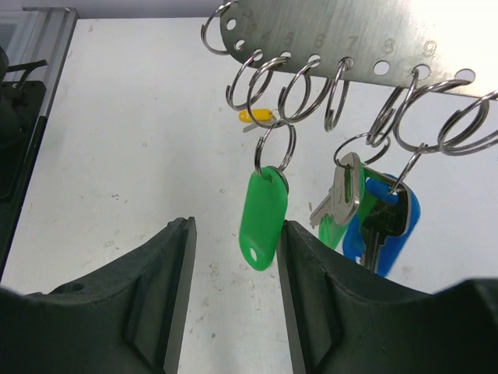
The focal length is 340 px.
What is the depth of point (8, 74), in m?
0.500
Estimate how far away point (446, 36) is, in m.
0.085
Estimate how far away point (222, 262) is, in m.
0.375
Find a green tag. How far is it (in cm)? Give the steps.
Pixel: (265, 202)
Endpoints: (252, 267), (273, 168)
Apparent size = √((273 - 252)² + (267 - 168)²) = 101 px
Actual size ≈ 4.1 cm
Depth = focal length × actual size / apparent size = 340 × 4.1 / 101 = 13.8 cm
